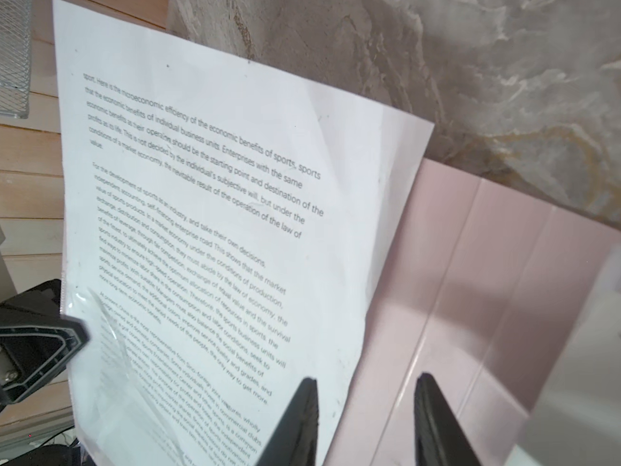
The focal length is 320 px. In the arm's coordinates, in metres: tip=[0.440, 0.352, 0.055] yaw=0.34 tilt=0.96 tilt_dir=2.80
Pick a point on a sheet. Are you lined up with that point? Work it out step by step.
Sheet: at (239, 174)
Where the gripper would land if it went straight down: (414, 368)
Gap right in the picture ~ -0.064 m
Gap up in the picture ~ 0.069 m
Picture right, in the arm's axes = (cos(yaw), sin(yaw)) = (cos(0.34), sin(0.34)) = (0.943, 0.333)
Picture up, in the arm's axes = (-sin(yaw), cos(yaw)) = (-0.333, 0.943)
Move = gap right * picture right + gap up * picture up = -0.064 * (0.943, 0.333) + 0.069 * (-0.333, 0.943) = (-0.083, 0.044) m
Goal = tip + move = (0.440, 0.352) + (-0.083, 0.044) = (0.357, 0.396) m
Length of the move = sqrt((-0.083)**2 + 0.044**2) = 0.094 m
Lined up (within 0.02 m)? 0.094 >= 0.02, so no
